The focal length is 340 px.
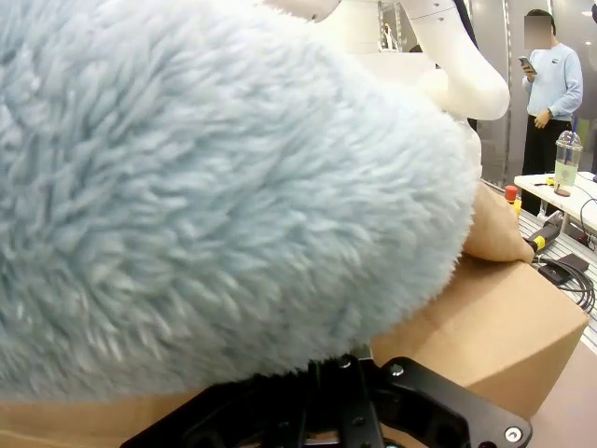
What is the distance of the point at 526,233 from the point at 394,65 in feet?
5.944

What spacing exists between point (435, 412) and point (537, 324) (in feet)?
0.396

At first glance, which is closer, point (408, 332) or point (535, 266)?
point (408, 332)

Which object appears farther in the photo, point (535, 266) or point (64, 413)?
point (535, 266)

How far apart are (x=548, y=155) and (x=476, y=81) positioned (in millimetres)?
1951

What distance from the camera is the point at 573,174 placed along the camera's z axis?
75.2 cm

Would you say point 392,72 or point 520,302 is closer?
point 520,302

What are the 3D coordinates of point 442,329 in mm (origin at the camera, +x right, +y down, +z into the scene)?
(79, 55, 166)

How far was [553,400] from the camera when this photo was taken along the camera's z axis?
19.5 cm

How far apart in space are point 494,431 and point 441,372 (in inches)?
2.94

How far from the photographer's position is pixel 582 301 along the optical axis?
46.3cm

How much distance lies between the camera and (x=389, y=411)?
9.2cm

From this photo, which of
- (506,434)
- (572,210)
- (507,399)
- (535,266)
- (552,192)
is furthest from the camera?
(552,192)

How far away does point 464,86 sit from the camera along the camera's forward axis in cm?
55.9

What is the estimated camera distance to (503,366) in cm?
13.4

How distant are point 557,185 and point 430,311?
98.0 centimetres

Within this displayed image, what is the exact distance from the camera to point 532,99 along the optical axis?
1.827 m

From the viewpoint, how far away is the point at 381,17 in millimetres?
4601

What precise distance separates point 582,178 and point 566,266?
0.700 meters

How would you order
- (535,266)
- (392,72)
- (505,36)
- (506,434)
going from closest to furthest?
1. (506,434)
2. (535,266)
3. (392,72)
4. (505,36)

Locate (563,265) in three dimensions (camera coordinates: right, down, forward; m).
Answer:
(0.571, 0.080, 0.557)

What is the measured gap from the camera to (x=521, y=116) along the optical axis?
2.796 m

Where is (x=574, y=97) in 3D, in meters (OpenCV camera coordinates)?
(1.773, -0.835, 1.503)
